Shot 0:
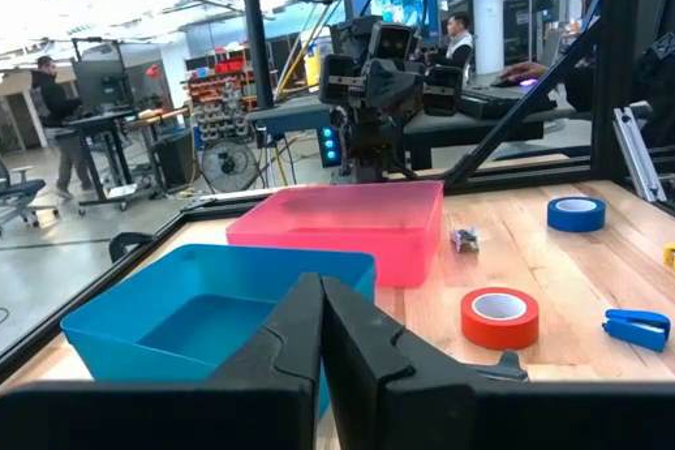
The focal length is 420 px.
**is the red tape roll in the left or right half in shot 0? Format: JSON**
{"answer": "right"}

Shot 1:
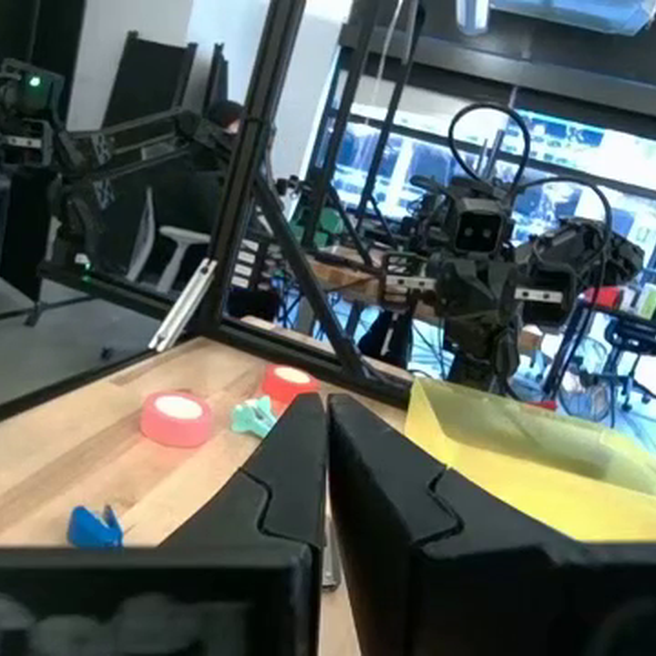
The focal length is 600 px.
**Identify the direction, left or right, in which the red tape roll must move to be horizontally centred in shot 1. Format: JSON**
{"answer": "right"}

